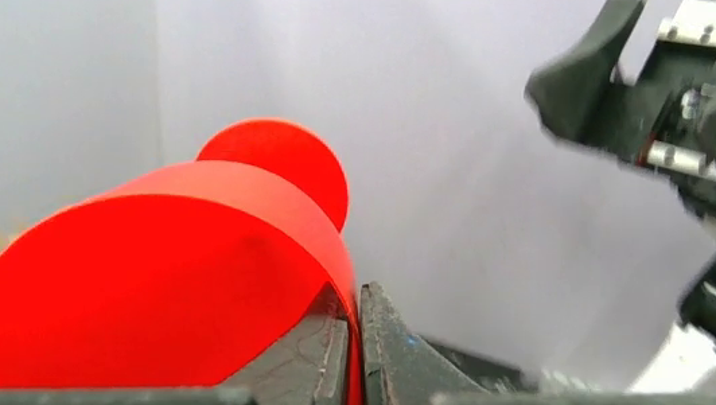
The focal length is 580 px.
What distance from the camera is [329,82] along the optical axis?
881 millimetres

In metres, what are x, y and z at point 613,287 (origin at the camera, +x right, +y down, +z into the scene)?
(0.387, 0.129, 0.872)

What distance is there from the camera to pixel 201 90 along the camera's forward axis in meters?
0.96

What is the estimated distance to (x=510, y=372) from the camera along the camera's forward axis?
3.193ft

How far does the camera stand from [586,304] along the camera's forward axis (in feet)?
2.95

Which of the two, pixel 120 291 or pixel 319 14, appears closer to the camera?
pixel 120 291

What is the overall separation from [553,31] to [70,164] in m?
0.70

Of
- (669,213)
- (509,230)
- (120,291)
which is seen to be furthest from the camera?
(509,230)

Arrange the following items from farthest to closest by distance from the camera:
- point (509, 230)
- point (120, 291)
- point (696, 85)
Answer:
1. point (509, 230)
2. point (696, 85)
3. point (120, 291)

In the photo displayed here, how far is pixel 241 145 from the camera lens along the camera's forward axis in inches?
10.38

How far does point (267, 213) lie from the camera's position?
0.386 ft

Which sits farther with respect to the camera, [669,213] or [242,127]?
[669,213]

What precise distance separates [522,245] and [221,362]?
2.606ft

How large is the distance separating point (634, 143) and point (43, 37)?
2.352 ft

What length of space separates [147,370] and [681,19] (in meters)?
0.36

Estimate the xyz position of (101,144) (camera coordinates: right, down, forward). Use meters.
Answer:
(-0.395, -0.089, 0.900)

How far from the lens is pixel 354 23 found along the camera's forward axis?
2.724ft

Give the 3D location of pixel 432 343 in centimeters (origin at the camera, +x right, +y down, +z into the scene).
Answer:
(13.2, 25.0, 101.8)

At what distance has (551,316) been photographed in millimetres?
930

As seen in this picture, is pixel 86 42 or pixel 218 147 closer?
pixel 218 147

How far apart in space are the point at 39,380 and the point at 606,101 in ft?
1.11

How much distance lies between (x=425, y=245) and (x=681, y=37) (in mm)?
630

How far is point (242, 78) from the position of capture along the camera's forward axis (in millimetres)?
928
